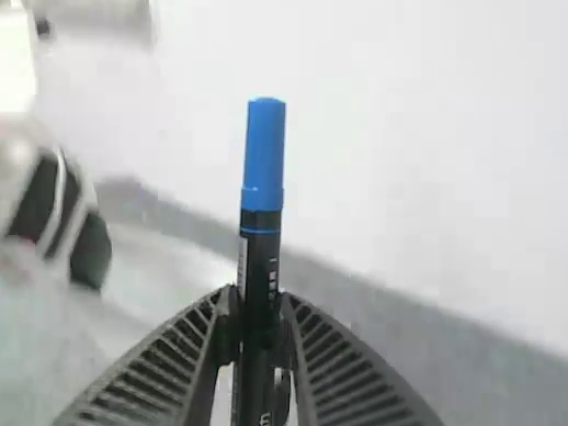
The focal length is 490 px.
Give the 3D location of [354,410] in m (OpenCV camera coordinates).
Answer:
(0.012, 0.034, 0.087)

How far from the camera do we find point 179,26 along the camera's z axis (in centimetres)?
58.1

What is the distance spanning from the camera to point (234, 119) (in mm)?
586

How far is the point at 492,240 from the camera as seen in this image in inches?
17.64

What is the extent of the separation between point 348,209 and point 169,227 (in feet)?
0.80

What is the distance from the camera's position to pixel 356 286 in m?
0.53

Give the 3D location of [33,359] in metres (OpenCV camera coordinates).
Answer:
(-0.222, 0.130, 0.447)

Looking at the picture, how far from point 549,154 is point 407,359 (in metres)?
0.21

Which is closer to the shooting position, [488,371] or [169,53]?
[488,371]

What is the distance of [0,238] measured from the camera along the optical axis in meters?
0.18

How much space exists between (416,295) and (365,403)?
0.45 meters

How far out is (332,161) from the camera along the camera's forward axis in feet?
1.72

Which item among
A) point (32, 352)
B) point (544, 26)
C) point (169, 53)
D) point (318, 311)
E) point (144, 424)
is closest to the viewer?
point (144, 424)

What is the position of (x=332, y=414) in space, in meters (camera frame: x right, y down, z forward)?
(0.008, 0.035, 0.086)

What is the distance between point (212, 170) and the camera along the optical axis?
64.5 centimetres

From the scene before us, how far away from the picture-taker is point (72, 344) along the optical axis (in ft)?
1.52

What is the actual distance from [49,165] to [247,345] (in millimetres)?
111

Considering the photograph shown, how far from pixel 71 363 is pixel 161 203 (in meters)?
0.30

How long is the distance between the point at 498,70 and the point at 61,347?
44.7 centimetres

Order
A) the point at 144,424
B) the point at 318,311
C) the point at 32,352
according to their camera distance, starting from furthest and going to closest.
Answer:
the point at 32,352
the point at 318,311
the point at 144,424

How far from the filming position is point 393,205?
1.636 ft

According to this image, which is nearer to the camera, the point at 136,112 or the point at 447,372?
the point at 447,372
